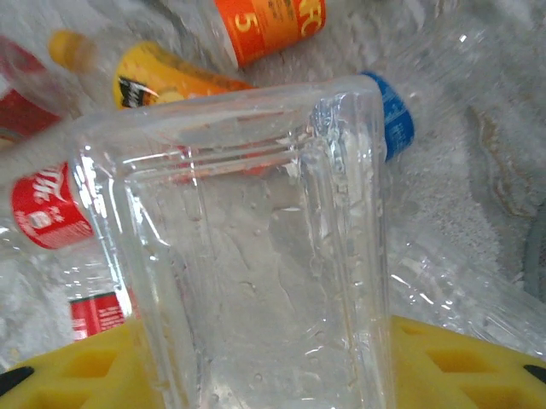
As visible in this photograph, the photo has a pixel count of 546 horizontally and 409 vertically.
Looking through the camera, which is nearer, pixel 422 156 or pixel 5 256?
pixel 422 156

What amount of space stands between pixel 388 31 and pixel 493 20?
0.278 feet

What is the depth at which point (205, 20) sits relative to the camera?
30.0 cm

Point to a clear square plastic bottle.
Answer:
(256,256)

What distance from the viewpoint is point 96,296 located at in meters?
0.215

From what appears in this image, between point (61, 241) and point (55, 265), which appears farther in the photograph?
point (55, 265)

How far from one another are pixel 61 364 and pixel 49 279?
270 millimetres

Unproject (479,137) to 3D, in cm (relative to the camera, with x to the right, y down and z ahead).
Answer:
(16.3, -5.4, 26.3)

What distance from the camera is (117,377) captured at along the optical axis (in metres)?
0.060

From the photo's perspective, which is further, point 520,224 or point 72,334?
point 72,334

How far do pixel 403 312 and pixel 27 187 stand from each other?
290 mm

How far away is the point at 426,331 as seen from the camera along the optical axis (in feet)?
0.252

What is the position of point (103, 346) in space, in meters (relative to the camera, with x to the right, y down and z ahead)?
(-0.037, 0.031, 0.073)

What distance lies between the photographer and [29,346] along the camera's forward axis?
281 millimetres

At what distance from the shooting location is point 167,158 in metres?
0.066

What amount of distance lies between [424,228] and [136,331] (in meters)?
0.239

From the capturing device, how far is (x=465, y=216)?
25.7 cm

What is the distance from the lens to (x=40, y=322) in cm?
28.2
